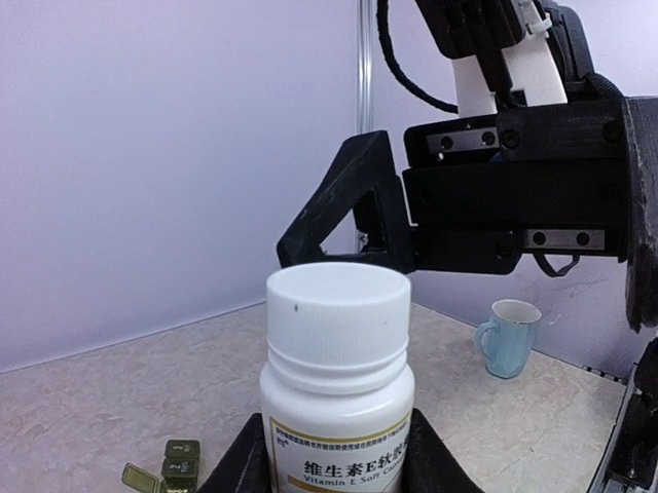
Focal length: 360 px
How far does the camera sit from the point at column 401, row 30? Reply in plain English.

The point at column 401, row 30 appears at a camera distance of 76.6 cm.

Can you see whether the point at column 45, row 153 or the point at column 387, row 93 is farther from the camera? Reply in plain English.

Between the point at column 387, row 93 and the point at column 45, row 153, the one that lies farther from the camera is the point at column 387, row 93.

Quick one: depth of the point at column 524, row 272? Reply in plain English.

From the look of it, the point at column 524, row 272 is 66.4 cm from the camera.

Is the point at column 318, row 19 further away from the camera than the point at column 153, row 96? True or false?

True.

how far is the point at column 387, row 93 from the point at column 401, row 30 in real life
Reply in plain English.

A string stretched from the point at column 401, row 30 to the point at column 387, row 93 would measure 17.0 cm.

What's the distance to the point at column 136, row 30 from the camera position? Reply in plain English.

The range from the camera to the point at column 136, row 30 is 51.2 cm.

